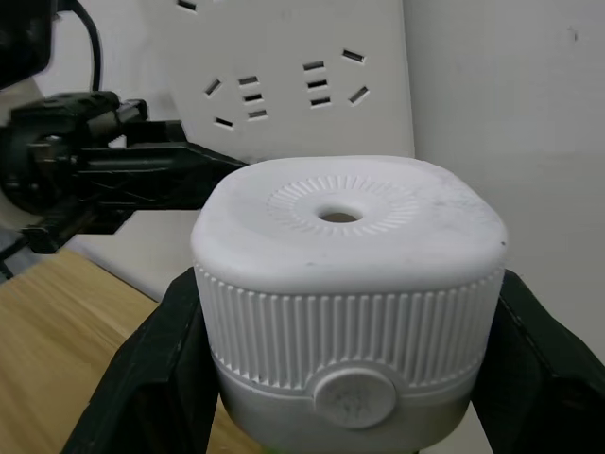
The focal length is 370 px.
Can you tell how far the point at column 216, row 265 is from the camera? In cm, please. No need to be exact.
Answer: 6 centimetres
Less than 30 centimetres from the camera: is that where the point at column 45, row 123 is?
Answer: yes
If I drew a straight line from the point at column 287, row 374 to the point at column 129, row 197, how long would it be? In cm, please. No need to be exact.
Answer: 11 centimetres
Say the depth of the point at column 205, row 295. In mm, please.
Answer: 64 millimetres
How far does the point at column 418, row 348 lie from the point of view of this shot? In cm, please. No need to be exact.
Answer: 6 centimetres
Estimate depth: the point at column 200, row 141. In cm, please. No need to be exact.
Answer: 14 centimetres
